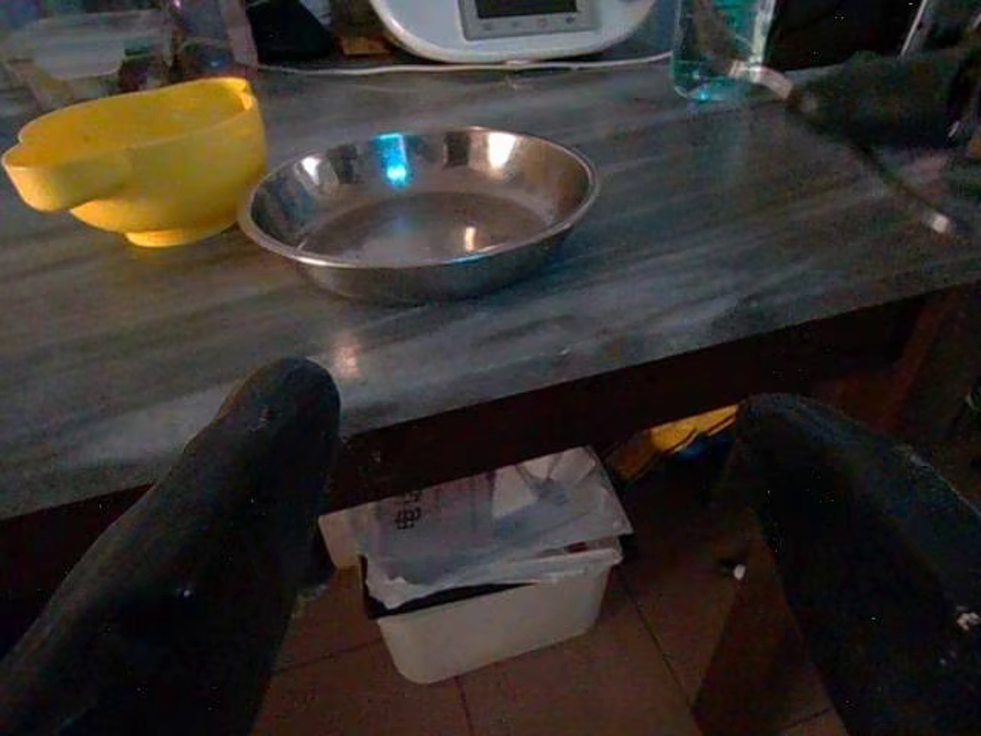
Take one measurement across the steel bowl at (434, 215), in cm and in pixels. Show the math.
Physical span ~ 14.0 cm
Endpoints: (243, 229), (590, 205)
Span in the image = sqrt((590 - 243)**2 + (229 - 205)**2) = 348 px
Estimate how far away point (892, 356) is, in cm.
30.7
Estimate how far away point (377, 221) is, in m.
0.307
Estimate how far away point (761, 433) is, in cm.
9.4
